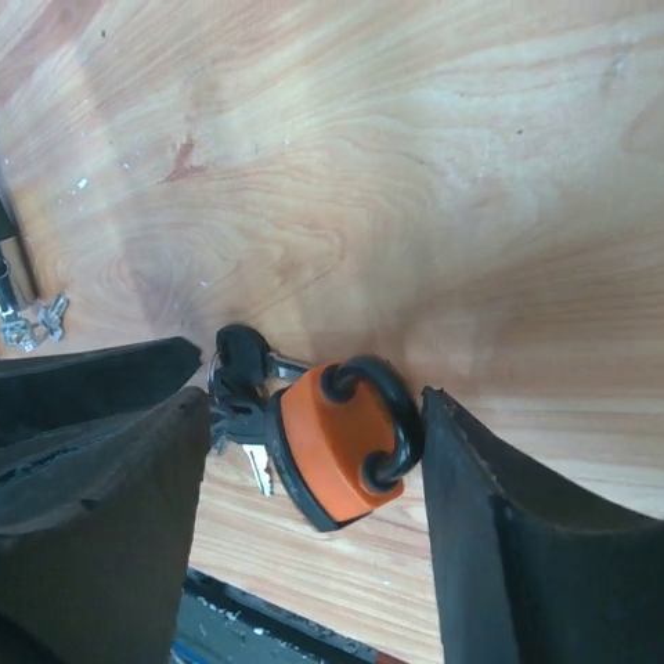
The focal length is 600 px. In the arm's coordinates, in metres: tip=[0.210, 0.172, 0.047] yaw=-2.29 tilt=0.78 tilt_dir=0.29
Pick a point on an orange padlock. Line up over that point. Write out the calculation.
Orange padlock: at (346, 436)
Where the gripper would land: (334, 381)
Offset right in the picture ≈ 0.007 m
Offset up in the picture ≈ -0.011 m
Picture right, in the arm's axes = (cos(yaw), sin(yaw)) = (cos(-2.29), sin(-2.29)) = (-0.659, -0.752)
Picture up, in the arm's axes = (-sin(yaw), cos(yaw)) = (0.752, -0.659)
Move = offset right × picture right + offset up × picture up = 0.007 × (-0.659, -0.752) + (-0.011) × (0.752, -0.659) = (-0.013, 0.002) m
Target = tip + move = (0.210, 0.172) + (-0.013, 0.002) = (0.197, 0.174) m
Length of the move = √((-0.013)² + 0.002²) = 0.013 m
Lined up before moving (within 0.02 m)? 0.013 < 0.02, so yes
